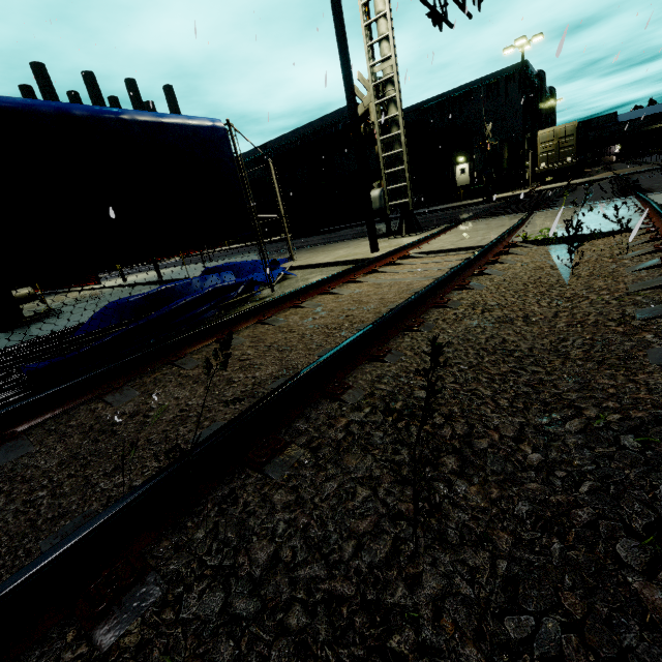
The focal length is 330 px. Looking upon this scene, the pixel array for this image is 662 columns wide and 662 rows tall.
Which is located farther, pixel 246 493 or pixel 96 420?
pixel 96 420

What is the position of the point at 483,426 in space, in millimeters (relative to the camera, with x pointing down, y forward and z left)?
(501, 1733, -799)

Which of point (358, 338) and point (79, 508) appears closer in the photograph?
point (79, 508)

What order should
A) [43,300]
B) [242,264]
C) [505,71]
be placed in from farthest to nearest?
[505,71] → [43,300] → [242,264]

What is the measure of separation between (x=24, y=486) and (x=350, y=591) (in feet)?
6.66

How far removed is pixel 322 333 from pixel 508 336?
1707 millimetres

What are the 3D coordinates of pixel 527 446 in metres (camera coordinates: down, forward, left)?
(0.55, 1.59, -0.94)

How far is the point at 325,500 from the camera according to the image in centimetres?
140

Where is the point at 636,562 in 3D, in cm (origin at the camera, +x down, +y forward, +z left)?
(70, 101, -93)

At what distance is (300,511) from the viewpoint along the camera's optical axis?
53.7 inches

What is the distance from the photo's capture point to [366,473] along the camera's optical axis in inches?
59.7

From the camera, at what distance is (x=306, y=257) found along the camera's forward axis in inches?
449

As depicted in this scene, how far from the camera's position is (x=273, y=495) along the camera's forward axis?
56.8 inches

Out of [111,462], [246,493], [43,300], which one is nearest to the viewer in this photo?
[246,493]

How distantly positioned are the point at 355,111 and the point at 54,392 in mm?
8054

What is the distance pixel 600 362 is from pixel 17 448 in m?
3.95

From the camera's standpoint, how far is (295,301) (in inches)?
191

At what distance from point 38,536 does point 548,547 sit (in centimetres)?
214

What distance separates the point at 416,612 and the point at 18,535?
183 centimetres

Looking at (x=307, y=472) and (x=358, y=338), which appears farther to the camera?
(x=358, y=338)

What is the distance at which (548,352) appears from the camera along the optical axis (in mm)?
2389

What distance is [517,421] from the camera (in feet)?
5.74

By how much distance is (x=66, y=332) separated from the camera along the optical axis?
21.0ft
